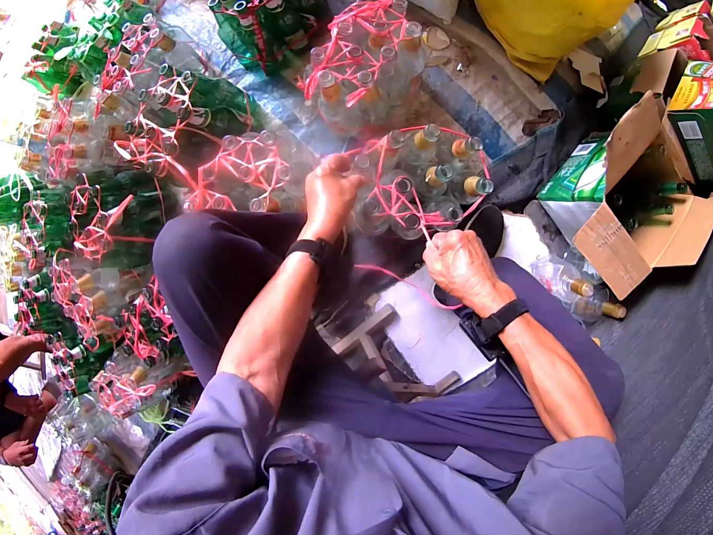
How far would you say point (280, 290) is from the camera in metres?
0.373

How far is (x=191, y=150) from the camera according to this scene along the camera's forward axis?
1.896 feet

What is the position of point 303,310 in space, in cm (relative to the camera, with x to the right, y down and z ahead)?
(-6.4, 5.3, 38.8)

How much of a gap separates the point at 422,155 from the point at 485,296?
33.3cm

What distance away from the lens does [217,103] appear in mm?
558

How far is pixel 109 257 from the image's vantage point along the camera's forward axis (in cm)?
62.9

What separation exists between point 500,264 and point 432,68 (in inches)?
19.95

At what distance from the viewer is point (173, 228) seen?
0.322 m

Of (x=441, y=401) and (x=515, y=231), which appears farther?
(x=515, y=231)

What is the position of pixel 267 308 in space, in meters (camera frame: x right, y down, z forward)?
(-0.102, 0.047, 0.357)

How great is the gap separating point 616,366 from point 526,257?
44.8 cm

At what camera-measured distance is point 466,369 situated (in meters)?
0.776

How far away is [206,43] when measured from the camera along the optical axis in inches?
26.49

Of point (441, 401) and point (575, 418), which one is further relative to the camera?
point (441, 401)

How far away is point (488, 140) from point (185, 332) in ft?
2.464

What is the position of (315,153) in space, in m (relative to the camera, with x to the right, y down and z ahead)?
(-0.099, -0.274, 0.734)

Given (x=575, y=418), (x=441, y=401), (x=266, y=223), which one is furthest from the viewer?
(x=266, y=223)

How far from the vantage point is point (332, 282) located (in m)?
0.756

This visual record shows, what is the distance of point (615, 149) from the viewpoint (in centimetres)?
37.5

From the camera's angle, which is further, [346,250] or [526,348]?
[346,250]

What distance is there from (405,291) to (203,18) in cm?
97.7

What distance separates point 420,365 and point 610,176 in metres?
0.619

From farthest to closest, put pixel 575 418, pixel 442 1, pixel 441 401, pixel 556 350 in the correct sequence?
pixel 442 1, pixel 441 401, pixel 556 350, pixel 575 418
